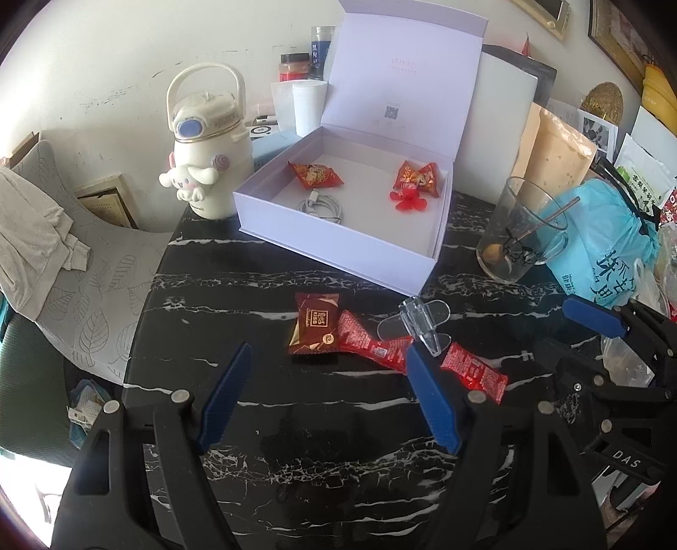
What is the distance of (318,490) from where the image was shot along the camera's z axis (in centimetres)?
14.6

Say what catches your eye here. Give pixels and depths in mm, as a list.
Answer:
- open box (402,80): 298 mm
- brown packet (315,323): 220 mm

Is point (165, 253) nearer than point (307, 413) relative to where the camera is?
No

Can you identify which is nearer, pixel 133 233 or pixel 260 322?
pixel 260 322

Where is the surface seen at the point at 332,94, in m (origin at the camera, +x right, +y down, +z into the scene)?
(0.005, -0.284, 0.347)

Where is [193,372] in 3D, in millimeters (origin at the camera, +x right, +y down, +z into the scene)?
(-122, 90, 198)

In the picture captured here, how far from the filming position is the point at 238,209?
0.277 metres

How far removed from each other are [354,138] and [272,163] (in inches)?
6.02

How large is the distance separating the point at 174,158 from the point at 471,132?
40.3cm

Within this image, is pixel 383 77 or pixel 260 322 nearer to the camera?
pixel 260 322

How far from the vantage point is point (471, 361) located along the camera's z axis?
204 millimetres

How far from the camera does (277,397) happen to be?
19.2 centimetres

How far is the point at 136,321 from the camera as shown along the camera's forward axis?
507mm

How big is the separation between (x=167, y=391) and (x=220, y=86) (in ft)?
1.995

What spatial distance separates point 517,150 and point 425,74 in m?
0.187

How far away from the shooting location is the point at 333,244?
252mm

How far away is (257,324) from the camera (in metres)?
0.232

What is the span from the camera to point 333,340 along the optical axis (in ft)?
0.693
